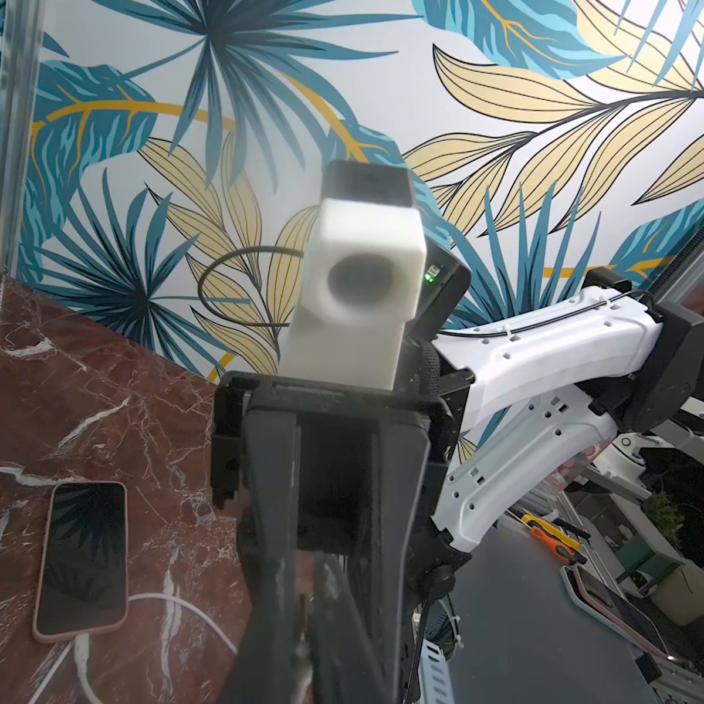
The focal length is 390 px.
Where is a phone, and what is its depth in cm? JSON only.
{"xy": [84, 585], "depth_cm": 36.9}
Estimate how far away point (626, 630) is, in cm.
65.0
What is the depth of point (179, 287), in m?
0.719
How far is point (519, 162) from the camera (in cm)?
57.3
